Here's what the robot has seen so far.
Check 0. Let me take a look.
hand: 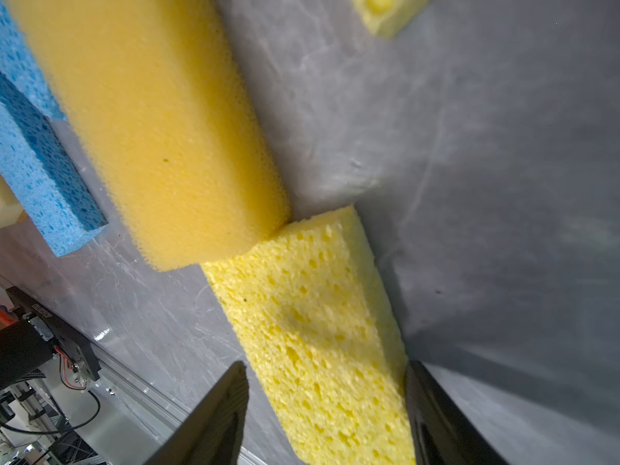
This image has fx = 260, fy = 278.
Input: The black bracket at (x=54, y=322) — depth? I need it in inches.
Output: 14.1 inches.
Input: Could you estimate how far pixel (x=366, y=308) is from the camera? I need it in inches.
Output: 3.3 inches.
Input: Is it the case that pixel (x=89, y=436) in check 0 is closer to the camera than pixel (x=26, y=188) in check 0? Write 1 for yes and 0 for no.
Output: 0
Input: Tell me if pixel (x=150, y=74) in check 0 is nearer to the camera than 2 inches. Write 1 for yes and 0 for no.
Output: 0
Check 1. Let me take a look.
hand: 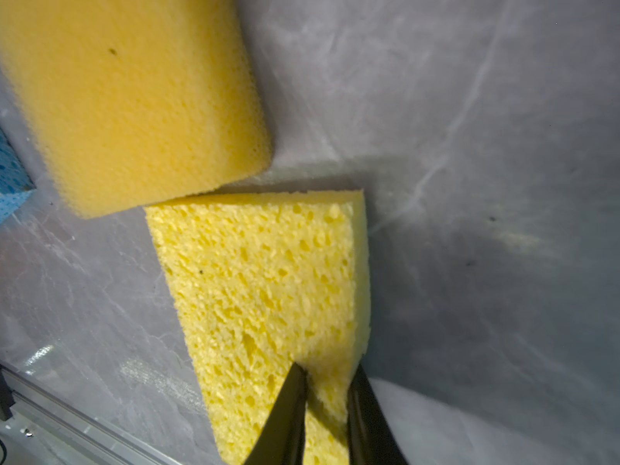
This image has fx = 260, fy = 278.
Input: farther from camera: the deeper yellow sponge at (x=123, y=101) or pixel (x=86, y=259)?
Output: Pixel (x=86, y=259).
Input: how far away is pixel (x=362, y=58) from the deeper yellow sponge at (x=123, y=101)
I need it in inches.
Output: 2.8 inches.
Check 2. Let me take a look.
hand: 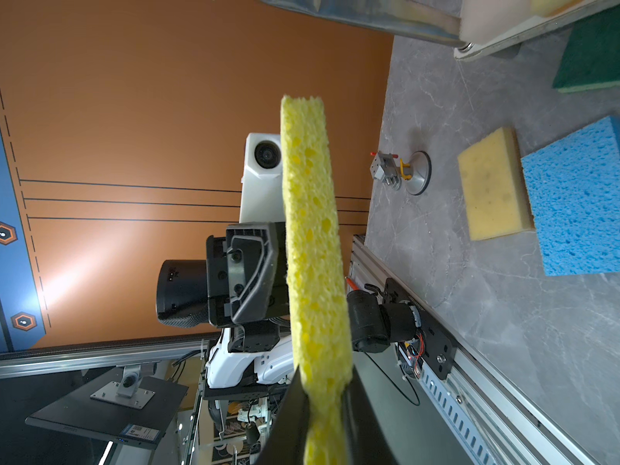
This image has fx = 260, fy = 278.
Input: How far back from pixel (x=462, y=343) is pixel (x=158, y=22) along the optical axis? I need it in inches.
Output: 5.9 inches.
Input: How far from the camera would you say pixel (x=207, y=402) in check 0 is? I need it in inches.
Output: 3.0 inches.
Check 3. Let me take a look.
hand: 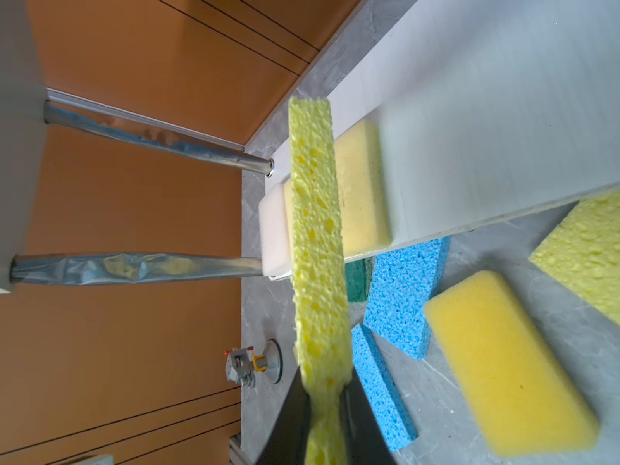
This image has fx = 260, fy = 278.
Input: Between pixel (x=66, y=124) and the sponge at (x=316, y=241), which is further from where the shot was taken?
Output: Pixel (x=66, y=124).
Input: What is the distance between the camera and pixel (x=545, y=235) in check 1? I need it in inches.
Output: 2.5 inches.
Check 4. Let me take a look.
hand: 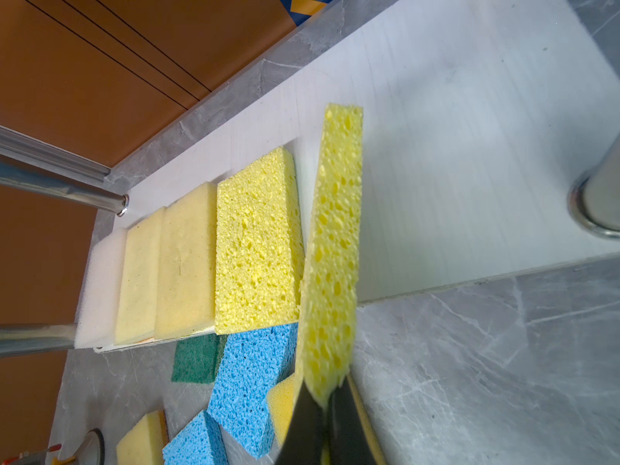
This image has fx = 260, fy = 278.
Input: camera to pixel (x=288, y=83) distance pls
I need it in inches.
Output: 9.4 inches.
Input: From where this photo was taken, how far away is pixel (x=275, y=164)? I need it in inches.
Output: 7.9 inches.
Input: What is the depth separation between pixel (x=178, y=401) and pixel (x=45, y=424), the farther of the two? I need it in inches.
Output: 8.5 inches.
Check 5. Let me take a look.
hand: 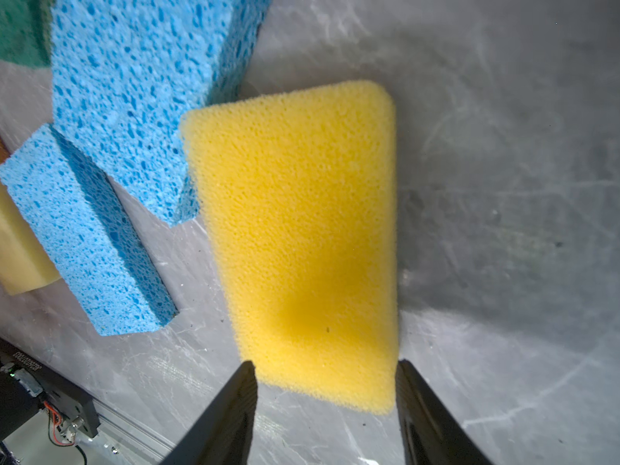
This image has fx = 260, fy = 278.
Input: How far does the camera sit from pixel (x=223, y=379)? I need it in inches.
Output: 7.5 inches.
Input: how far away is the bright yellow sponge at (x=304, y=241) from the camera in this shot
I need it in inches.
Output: 3.3 inches.
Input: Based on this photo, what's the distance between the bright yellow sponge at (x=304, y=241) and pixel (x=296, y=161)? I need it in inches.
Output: 0.9 inches.
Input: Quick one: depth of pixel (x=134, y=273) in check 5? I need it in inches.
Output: 6.3 inches.
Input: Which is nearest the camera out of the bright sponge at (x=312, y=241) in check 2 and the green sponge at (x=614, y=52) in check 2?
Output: The bright sponge.
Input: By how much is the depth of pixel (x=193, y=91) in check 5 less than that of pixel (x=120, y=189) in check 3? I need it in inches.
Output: 21.8 inches.
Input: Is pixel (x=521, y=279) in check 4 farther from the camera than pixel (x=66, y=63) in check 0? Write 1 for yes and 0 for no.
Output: 1
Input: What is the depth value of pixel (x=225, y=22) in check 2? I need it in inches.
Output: 21.2 inches.
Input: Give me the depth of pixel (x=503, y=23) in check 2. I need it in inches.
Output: 8.8 inches.
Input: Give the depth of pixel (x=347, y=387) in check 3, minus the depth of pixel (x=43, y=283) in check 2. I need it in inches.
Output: -21.4 inches.
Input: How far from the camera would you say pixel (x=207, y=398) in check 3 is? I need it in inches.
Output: 26.4 inches.
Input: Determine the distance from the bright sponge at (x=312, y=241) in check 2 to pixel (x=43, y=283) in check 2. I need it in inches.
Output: 31.8 inches.
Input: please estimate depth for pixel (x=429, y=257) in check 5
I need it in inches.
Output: 3.9 inches.
